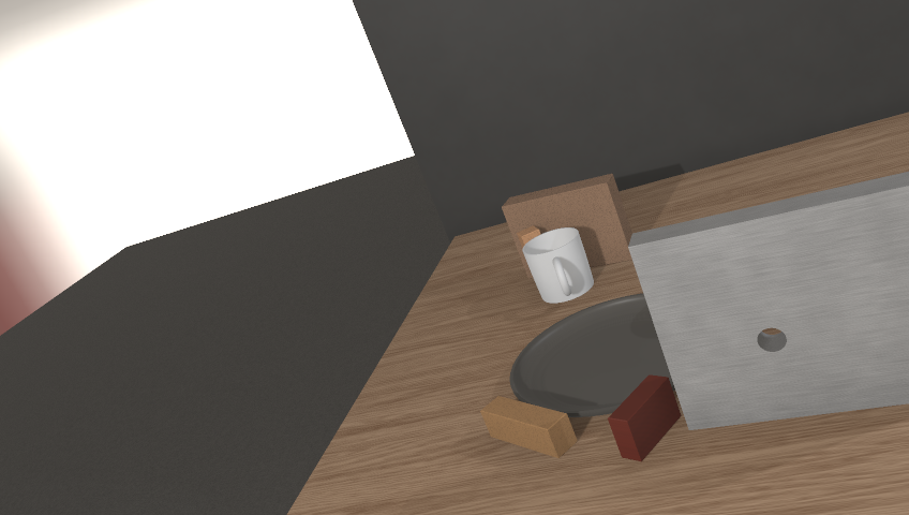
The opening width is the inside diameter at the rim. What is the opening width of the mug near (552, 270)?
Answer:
7.0cm
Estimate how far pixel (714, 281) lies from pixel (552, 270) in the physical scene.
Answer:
39.2cm
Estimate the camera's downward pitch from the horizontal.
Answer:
18 deg
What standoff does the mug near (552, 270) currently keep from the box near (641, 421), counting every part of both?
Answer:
27.5cm
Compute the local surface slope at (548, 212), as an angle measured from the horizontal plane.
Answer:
90 deg
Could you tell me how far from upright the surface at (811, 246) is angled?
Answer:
0 deg
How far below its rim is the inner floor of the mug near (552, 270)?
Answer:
6.7cm
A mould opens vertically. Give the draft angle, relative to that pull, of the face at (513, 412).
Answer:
90 deg
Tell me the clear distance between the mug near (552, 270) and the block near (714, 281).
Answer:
29.2cm
